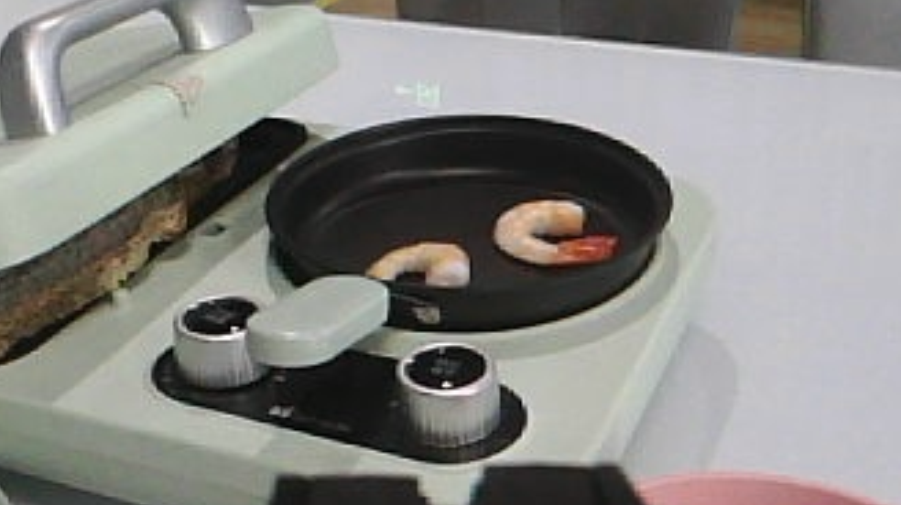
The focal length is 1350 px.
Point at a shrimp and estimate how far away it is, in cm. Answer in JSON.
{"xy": [440, 262], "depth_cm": 51.7}
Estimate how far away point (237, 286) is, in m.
0.520
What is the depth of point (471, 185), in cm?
60.6
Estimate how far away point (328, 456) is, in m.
0.419
